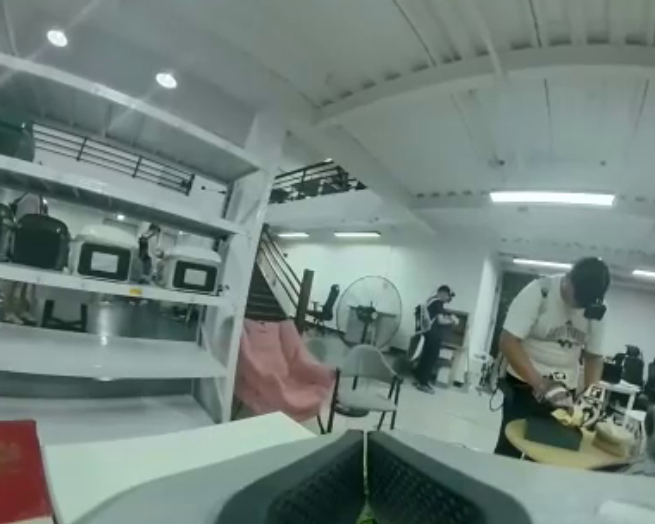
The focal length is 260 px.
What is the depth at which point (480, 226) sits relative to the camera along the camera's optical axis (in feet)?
13.636

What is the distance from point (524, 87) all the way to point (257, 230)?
214.7 centimetres

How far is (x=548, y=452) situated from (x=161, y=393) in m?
2.498

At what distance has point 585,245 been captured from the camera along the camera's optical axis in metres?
3.316

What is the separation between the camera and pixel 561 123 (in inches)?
61.83

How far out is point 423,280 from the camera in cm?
458.3

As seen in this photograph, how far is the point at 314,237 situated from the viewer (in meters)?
6.519

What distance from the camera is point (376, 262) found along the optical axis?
5.269 meters

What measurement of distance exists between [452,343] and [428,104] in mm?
3545

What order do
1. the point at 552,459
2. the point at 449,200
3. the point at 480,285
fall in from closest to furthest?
the point at 552,459
the point at 449,200
the point at 480,285

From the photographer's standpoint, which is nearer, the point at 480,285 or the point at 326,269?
the point at 480,285

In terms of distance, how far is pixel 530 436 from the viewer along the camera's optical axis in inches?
29.53

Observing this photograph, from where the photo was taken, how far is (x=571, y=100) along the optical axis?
1332mm

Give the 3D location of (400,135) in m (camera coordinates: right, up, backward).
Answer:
(0.731, 1.351, -2.595)

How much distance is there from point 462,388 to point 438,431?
1.942 meters

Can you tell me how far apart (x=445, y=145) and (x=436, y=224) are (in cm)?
231.9

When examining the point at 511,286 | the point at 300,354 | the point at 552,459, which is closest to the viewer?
the point at 552,459

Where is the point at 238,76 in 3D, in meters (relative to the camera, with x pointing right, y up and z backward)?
(-0.746, 1.522, -1.946)

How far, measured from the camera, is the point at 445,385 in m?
3.670

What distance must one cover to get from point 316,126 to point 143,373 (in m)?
2.410

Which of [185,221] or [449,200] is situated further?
[449,200]

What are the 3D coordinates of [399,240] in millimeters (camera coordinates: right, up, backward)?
(1410, 452, -5087)

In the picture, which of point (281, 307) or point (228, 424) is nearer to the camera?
point (228, 424)
